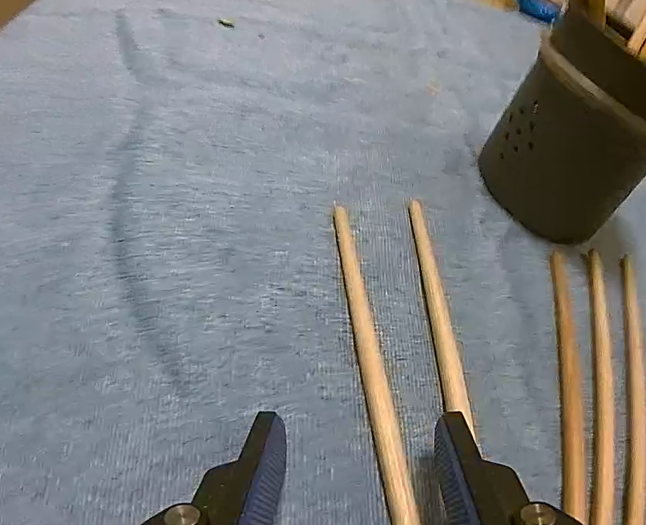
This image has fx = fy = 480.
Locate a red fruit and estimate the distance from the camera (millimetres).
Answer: Not in view.
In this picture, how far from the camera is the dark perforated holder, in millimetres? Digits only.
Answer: 176
